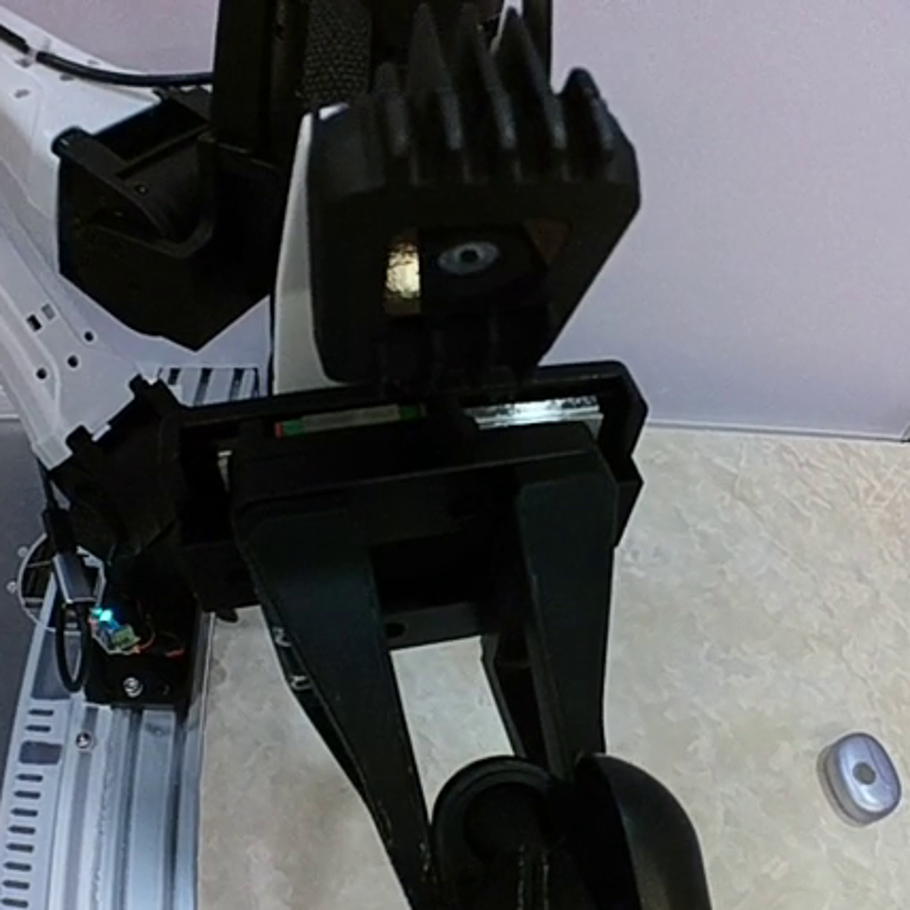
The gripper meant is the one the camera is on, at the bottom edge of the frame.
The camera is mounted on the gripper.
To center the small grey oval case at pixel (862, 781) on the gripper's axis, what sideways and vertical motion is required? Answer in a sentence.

It's 22.1 cm to the right and 24.6 cm down.

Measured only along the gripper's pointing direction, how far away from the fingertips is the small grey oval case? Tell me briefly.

About 23.6 cm.

